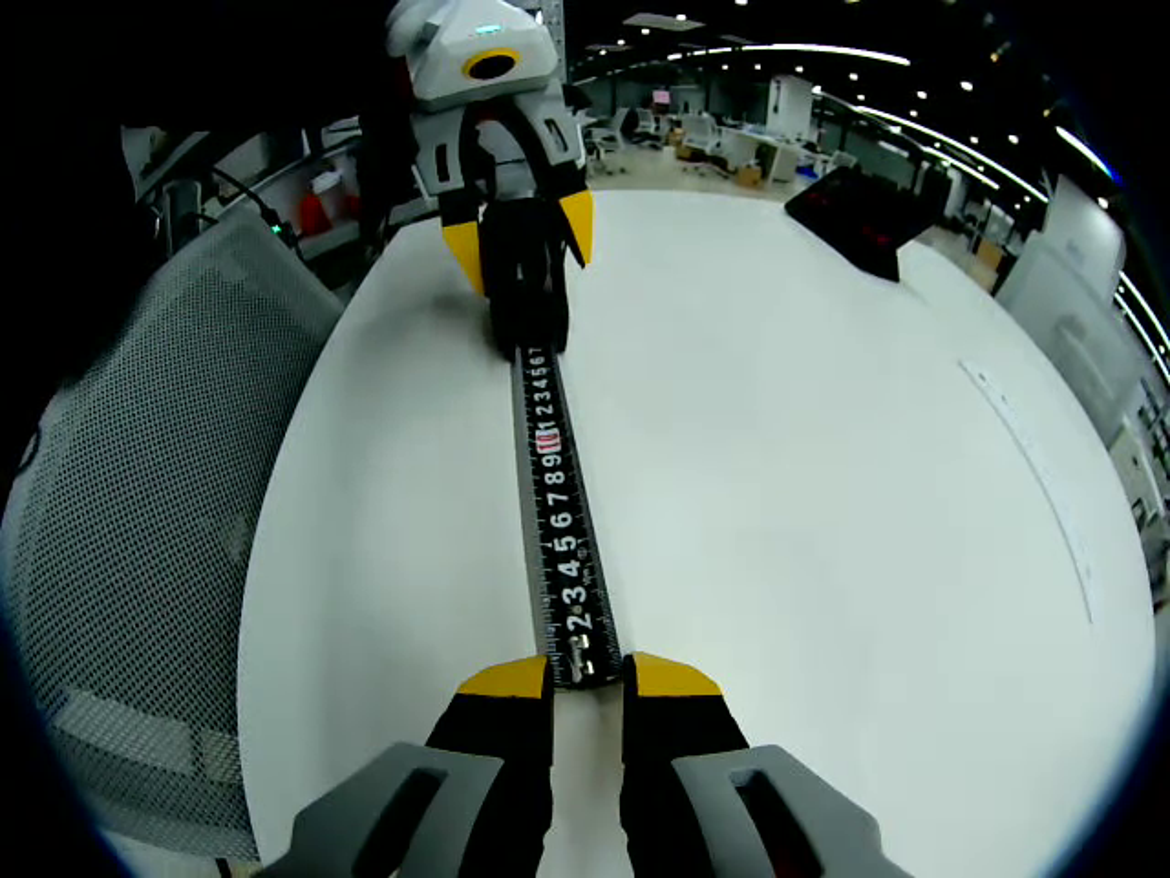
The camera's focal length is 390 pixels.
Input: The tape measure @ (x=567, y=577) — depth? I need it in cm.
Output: Roughly 13.5 centimetres.
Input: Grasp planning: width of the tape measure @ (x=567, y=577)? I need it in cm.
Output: I'd say 2.7 centimetres.
